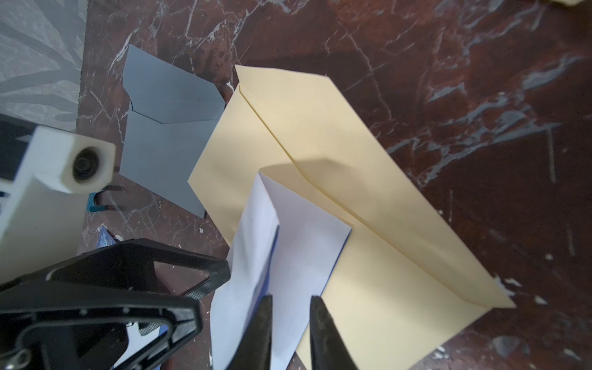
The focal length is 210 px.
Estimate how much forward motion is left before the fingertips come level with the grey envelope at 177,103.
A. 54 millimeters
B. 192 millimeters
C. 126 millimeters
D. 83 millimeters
B
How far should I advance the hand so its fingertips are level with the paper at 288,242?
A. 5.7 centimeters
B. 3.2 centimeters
A
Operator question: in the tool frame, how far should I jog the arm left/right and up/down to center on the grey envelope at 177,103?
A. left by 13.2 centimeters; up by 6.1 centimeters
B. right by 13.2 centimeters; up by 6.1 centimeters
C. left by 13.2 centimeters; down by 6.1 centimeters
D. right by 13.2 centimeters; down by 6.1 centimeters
A
